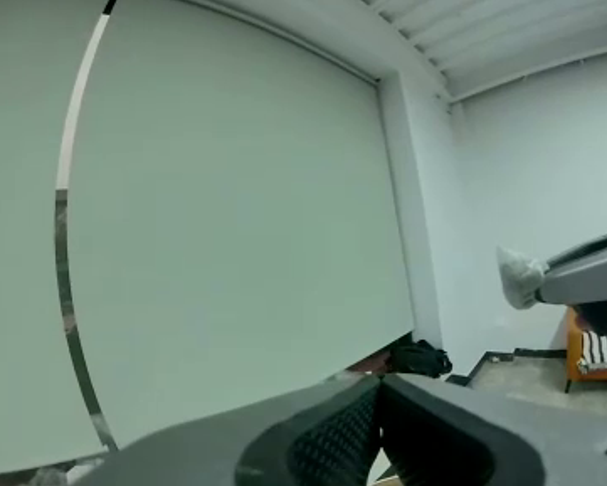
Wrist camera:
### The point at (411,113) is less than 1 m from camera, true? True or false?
False

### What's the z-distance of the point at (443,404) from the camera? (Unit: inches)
3 in

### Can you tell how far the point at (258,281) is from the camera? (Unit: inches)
44 in

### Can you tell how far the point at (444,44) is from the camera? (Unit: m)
1.68 m

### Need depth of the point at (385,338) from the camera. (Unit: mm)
1504 mm

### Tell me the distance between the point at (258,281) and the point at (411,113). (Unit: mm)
1625 mm

